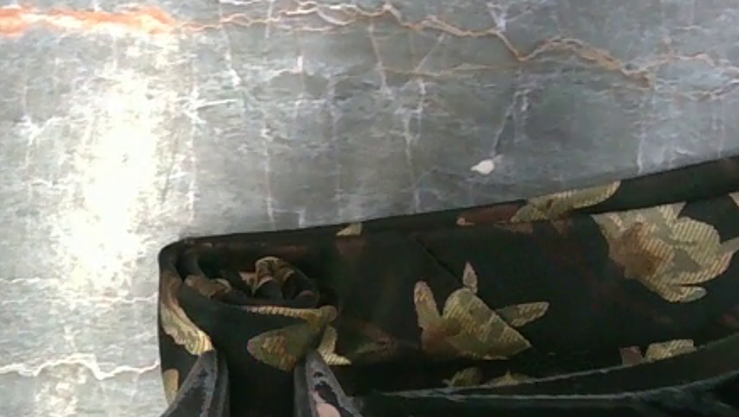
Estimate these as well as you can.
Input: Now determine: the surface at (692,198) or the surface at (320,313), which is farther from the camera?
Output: The surface at (692,198).
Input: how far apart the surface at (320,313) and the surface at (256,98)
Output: 5.9 centimetres.
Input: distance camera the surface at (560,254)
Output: 17.7 centimetres.
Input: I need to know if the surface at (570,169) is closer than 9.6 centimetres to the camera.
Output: No.
